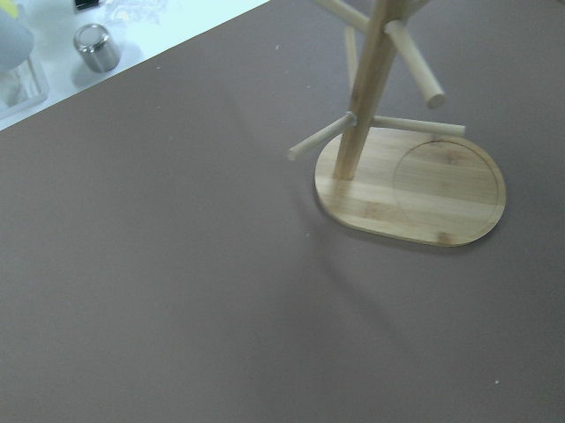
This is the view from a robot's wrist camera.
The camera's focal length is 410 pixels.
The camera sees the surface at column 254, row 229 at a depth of 0.47 metres.
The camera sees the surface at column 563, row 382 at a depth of 0.41 metres.
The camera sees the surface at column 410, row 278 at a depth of 0.45 metres.
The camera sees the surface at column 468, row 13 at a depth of 0.56 metres.
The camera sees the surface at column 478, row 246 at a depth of 0.46 metres.
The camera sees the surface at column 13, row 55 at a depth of 0.61 metres.
